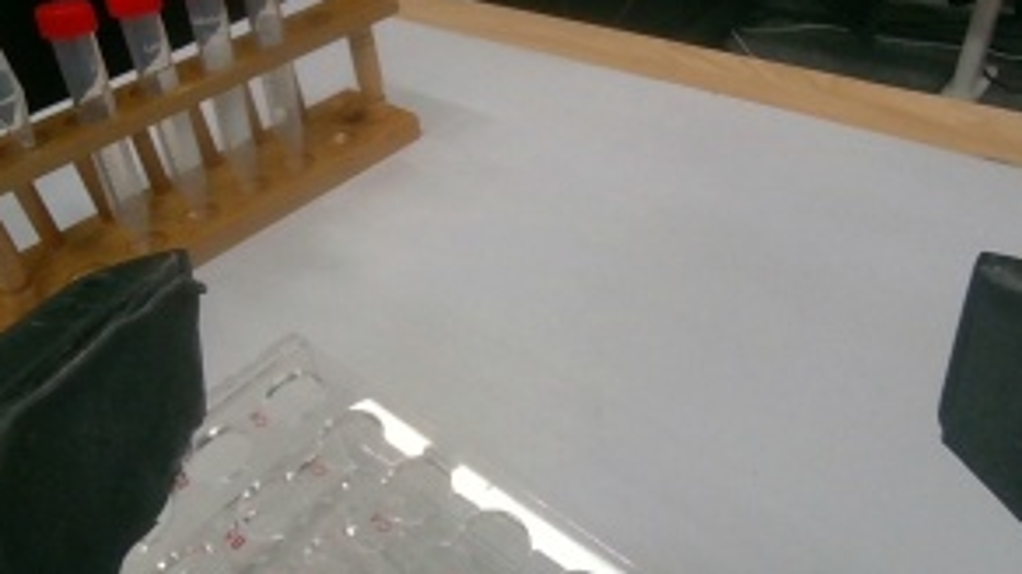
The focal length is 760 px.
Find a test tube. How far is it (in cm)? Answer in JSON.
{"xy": [134, 1], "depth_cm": 31.6}
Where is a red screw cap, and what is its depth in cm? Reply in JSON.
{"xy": [64, 19], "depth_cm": 30.2}
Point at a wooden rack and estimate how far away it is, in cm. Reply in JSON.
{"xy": [355, 127], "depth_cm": 44.5}
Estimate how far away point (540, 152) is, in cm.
42.8
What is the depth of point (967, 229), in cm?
34.1
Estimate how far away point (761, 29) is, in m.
1.989
